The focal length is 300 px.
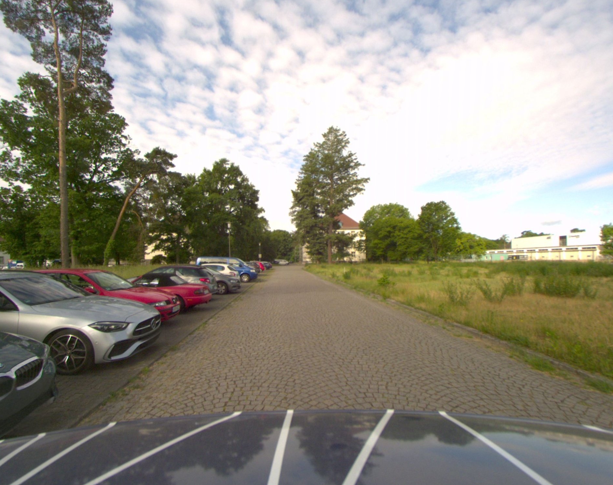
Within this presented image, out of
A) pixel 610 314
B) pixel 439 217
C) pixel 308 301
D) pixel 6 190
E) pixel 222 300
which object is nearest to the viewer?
pixel 610 314

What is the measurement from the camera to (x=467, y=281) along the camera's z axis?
18.4 m

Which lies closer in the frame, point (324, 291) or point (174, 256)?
point (324, 291)

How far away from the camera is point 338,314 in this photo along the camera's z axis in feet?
28.3

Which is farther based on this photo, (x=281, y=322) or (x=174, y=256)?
(x=174, y=256)

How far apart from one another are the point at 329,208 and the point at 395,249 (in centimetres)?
2280

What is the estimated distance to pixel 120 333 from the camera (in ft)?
13.8

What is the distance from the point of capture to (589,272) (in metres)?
17.5

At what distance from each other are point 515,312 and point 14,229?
76674 millimetres

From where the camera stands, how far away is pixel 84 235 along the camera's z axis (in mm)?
41484

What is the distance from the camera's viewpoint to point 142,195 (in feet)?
147

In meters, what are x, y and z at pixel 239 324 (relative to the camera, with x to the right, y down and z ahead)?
(-1.82, 2.21, 7.76)

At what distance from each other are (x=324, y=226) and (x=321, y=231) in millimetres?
4830

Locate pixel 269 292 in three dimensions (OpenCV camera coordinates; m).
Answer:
(-2.00, 2.66, 15.63)

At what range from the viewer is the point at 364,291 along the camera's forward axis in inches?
573

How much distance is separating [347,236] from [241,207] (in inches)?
1017

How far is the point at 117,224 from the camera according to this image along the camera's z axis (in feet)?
139

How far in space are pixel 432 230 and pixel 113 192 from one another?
52214 mm

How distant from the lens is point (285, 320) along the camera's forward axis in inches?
308

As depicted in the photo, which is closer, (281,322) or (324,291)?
(281,322)

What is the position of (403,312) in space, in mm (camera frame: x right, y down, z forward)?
(3026, 2217, 9344)

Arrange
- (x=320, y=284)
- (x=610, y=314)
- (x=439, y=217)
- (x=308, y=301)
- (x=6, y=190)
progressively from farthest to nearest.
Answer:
(x=6, y=190), (x=439, y=217), (x=320, y=284), (x=308, y=301), (x=610, y=314)

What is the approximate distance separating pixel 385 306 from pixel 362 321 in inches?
130
